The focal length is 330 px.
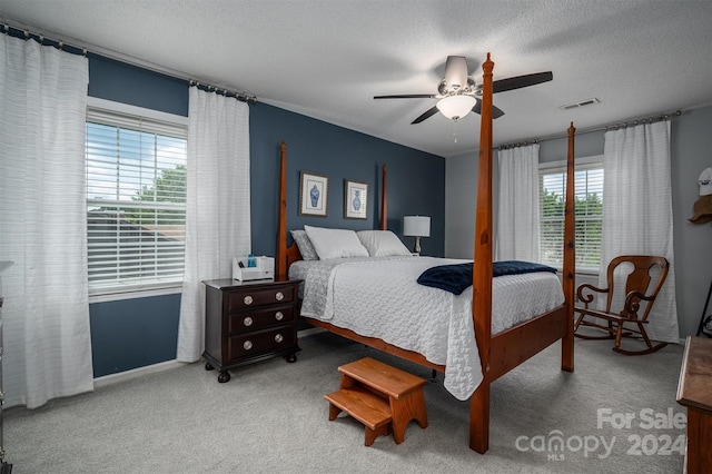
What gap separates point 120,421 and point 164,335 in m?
0.85

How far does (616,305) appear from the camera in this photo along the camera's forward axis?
3816 mm

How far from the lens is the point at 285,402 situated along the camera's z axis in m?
2.21

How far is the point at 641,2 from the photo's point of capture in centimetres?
187

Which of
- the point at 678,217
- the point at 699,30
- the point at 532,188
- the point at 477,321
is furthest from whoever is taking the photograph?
the point at 532,188

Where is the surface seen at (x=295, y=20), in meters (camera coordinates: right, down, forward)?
(-0.38, -1.37, 2.07)

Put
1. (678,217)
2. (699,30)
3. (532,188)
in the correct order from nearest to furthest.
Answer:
1. (699,30)
2. (678,217)
3. (532,188)

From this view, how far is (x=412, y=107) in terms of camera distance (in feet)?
11.4

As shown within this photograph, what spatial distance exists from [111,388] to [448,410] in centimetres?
240

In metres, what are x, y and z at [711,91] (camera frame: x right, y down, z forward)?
(3.32, -1.36, 3.05)

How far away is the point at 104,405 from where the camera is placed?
2150 mm

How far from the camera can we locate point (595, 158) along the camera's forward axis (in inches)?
161

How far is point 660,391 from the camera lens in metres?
2.40

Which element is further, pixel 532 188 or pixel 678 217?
pixel 532 188

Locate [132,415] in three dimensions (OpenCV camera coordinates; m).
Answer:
(-1.39, 1.11, 2.04)

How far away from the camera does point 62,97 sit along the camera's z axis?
2246 mm

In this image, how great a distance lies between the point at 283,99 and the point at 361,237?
1.76 m

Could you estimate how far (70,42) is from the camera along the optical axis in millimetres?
2293

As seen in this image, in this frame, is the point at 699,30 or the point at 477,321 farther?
the point at 699,30

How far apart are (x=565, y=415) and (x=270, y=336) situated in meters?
2.18

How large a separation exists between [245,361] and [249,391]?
0.29 meters

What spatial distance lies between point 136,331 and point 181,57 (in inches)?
85.8

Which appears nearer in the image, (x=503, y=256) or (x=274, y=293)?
(x=274, y=293)
